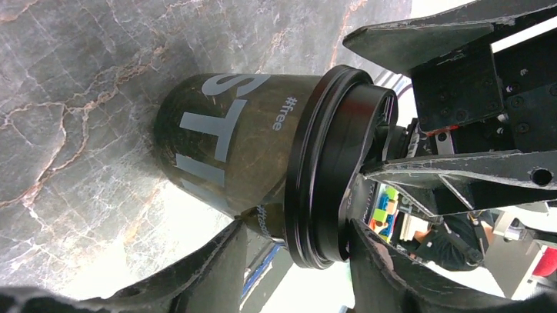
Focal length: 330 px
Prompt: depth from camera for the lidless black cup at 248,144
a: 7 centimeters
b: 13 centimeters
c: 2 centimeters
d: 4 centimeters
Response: b

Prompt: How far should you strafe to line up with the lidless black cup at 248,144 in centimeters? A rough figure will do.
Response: Left: 2 centimeters

